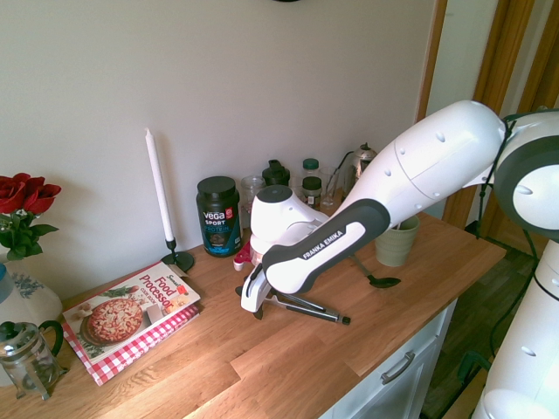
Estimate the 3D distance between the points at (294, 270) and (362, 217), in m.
0.151
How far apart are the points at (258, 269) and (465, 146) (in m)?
0.452
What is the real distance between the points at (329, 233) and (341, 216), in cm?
3.2
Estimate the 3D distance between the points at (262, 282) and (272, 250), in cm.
15.1
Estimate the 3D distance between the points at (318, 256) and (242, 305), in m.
0.273
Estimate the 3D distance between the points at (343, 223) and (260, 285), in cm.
28.4
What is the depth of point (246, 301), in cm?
73.1
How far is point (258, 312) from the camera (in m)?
0.817
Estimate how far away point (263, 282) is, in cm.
73.0
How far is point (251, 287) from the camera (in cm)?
71.4
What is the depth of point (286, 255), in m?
0.576
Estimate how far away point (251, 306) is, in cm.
73.2
